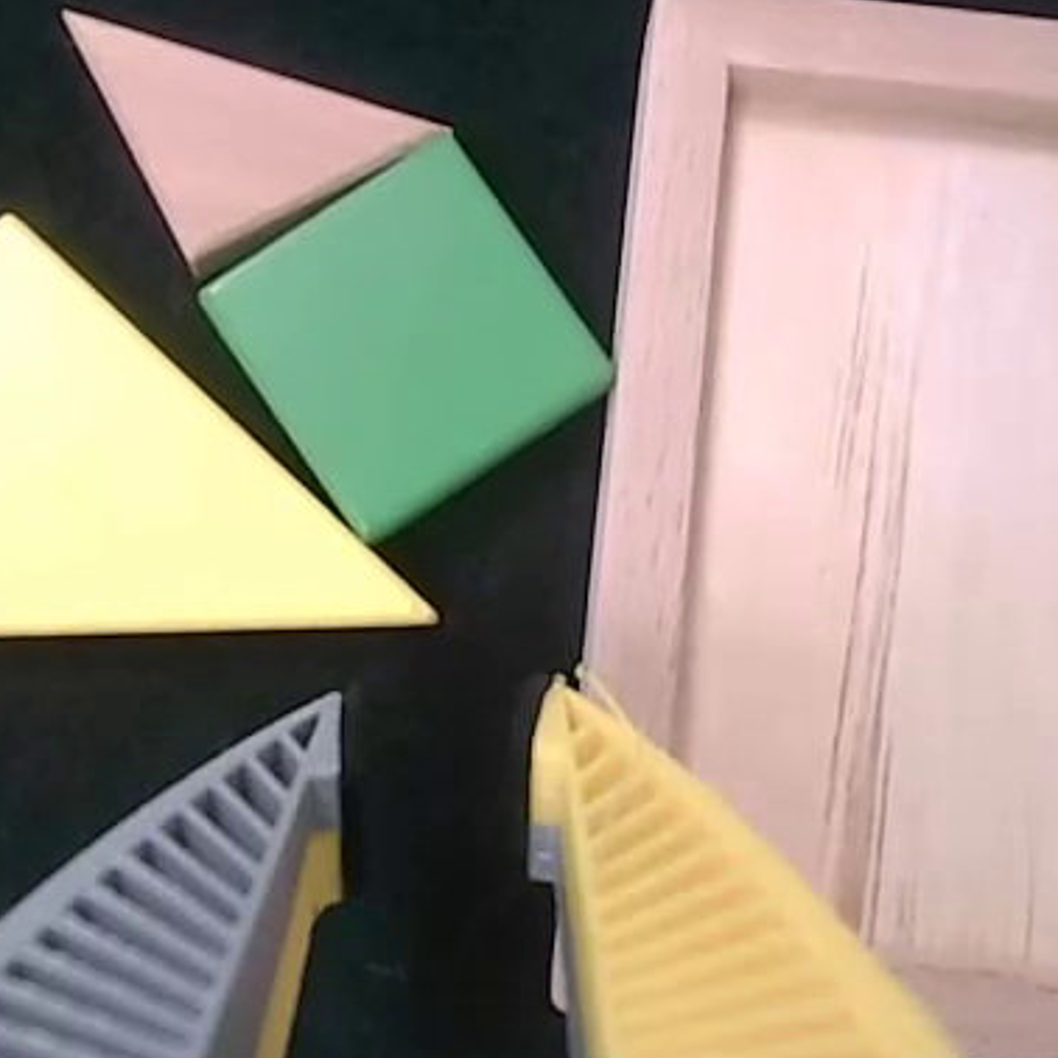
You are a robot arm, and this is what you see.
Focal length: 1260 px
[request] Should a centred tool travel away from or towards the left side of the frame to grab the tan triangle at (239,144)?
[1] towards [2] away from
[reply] 1
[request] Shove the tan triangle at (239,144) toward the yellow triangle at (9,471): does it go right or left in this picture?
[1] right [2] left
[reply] 2
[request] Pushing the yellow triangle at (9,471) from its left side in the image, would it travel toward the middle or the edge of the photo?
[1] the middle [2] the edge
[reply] 1
